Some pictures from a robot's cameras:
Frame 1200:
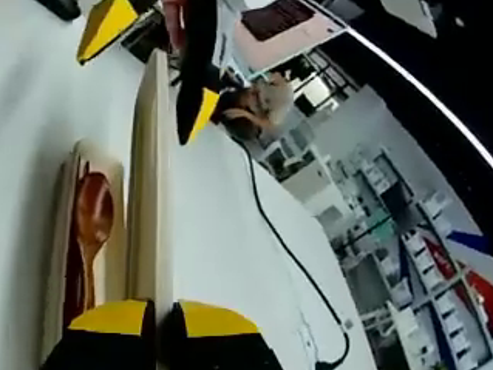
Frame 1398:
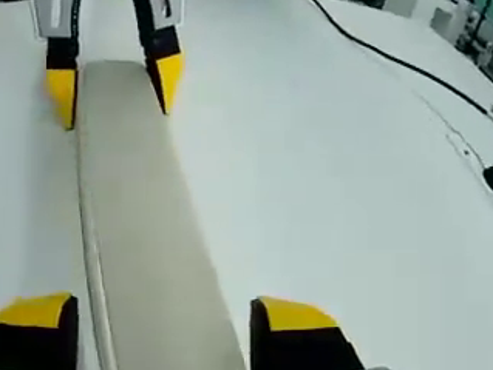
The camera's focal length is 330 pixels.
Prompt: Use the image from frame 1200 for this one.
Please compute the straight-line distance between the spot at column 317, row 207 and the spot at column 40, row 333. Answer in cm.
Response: 347.1 centimetres.

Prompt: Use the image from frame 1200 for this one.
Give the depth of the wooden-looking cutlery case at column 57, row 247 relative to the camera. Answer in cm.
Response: 18.3 centimetres.

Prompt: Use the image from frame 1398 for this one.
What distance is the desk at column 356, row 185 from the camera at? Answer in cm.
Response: 26.0 centimetres.

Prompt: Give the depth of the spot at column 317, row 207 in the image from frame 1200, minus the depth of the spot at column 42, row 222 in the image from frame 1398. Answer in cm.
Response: 333.6 centimetres.

